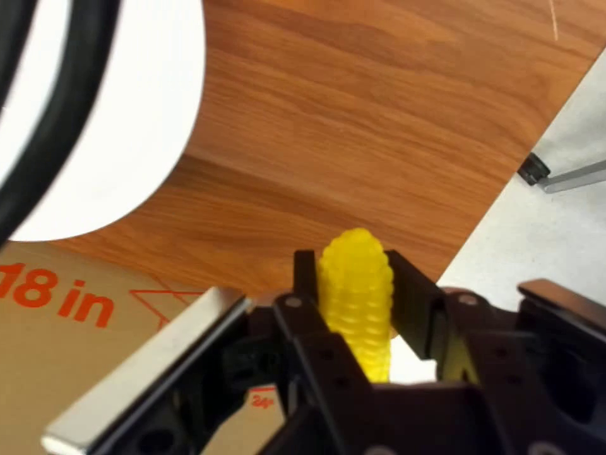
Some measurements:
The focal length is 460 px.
ok so the spot at pixel column 558, row 430 and the spot at pixel column 148, row 21, which one is further away from the camera in this shot
Options: the spot at pixel column 558, row 430 | the spot at pixel column 148, row 21
the spot at pixel column 148, row 21
Give me the depth of the spot at pixel column 160, row 24.
Options: 21.7 cm | 9.8 cm | 6.6 cm | 14.6 cm
21.7 cm
Tell me the distance from the viewpoint to the spot at pixel column 121, row 49.
Options: 202.2 cm | 23.4 cm | 98.6 cm | 48.1 cm
23.4 cm
depth from camera for the spot at pixel column 338, row 232
Options: 7.2 cm | 31.0 cm | 15.0 cm
31.0 cm
